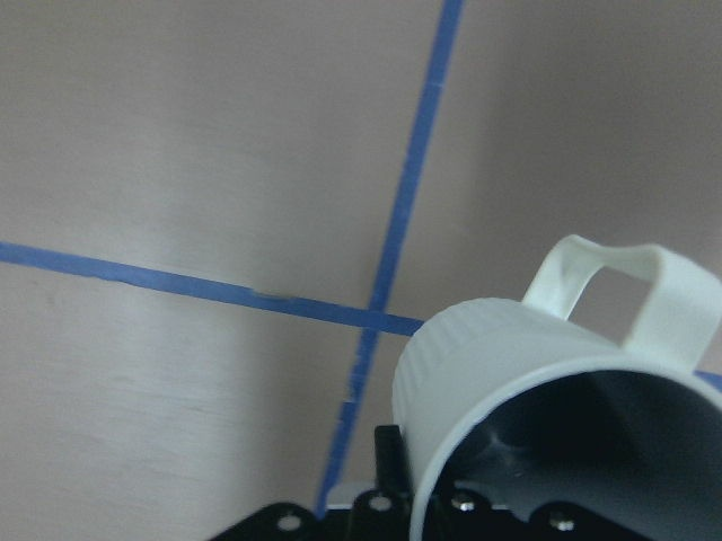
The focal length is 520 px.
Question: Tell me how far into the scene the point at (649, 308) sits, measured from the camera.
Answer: 6.2 inches

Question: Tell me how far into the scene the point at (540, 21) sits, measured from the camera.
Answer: 9.9 inches

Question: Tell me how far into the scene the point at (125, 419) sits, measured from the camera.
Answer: 10.8 inches

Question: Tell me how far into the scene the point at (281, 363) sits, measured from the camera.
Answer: 10.8 inches

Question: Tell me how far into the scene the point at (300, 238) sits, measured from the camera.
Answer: 10.3 inches

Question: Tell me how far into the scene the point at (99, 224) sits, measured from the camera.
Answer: 10.1 inches

